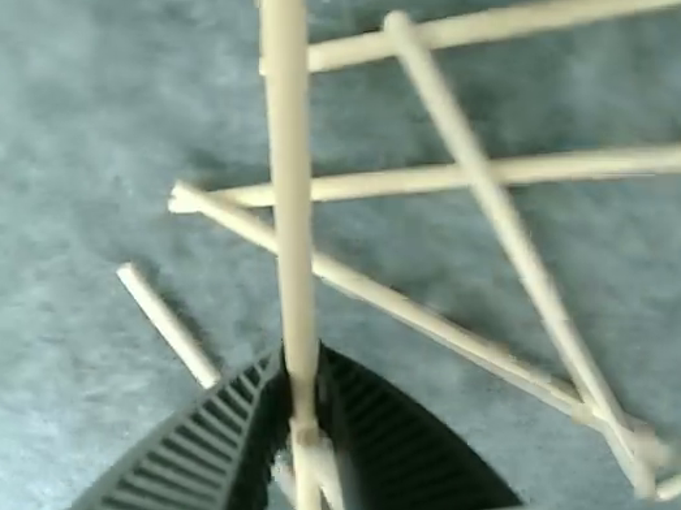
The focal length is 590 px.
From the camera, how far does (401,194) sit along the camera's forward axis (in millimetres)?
150

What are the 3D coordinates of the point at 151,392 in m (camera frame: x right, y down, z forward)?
(-0.068, 0.050, 0.214)

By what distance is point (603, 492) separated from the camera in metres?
0.25

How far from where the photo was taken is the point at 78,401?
0.712 feet

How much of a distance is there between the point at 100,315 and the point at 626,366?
170mm

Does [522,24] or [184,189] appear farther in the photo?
[184,189]

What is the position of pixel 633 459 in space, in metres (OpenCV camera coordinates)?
(0.112, 0.078, 0.230)

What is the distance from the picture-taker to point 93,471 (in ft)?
0.77

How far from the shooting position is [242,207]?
0.16 meters

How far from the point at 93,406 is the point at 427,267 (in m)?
0.14

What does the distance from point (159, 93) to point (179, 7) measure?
2.1cm

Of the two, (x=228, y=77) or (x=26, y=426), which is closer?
(x=228, y=77)

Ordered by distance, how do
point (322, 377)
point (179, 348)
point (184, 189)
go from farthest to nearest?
1. point (179, 348)
2. point (184, 189)
3. point (322, 377)

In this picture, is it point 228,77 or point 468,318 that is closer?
point 228,77

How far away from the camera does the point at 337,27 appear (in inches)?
4.92

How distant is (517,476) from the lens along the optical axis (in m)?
0.25

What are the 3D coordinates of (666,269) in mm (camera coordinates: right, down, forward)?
(86, 4, 160)

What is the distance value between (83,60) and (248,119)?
0.04 meters

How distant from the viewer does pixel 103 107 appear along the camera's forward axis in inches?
5.60

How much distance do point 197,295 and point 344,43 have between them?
94 mm

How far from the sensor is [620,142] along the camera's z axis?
0.442 ft

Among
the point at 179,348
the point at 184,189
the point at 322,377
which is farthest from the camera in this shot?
the point at 179,348

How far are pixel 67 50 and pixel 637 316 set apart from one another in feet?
0.55
